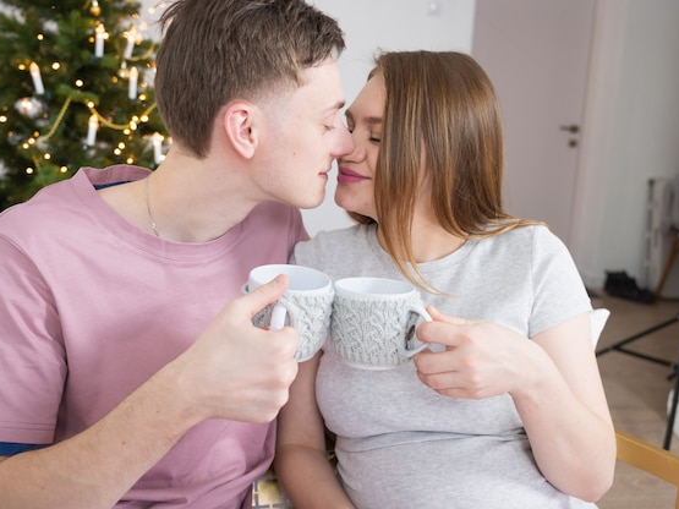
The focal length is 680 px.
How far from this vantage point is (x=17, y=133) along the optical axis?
2.25 metres

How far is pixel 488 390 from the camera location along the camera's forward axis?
92 cm

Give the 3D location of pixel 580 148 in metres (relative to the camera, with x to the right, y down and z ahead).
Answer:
(1.76, -0.77, 5.02)

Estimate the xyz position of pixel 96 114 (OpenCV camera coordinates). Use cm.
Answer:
(-79, -45, 218)

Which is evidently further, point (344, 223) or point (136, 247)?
point (344, 223)

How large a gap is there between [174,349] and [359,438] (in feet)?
1.15

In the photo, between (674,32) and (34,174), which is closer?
(34,174)

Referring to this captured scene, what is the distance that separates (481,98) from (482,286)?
328 mm

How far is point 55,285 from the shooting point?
3.11 ft

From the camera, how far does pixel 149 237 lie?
1.05m

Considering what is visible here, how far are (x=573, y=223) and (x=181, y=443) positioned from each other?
457cm

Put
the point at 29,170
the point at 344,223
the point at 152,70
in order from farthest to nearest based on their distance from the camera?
the point at 344,223 > the point at 152,70 > the point at 29,170

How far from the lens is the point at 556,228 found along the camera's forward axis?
5226mm

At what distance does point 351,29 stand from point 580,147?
7.24 ft

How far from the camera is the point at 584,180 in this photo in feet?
16.3

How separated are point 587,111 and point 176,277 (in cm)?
449

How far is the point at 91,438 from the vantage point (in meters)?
0.84

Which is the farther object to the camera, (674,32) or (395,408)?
(674,32)

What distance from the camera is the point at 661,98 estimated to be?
4.77m

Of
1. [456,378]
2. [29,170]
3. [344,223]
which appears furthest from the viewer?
[344,223]

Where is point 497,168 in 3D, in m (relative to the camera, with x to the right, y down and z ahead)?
(0.29, -0.16, 1.25)

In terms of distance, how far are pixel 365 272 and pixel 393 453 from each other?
321 millimetres

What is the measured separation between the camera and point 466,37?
3.81m
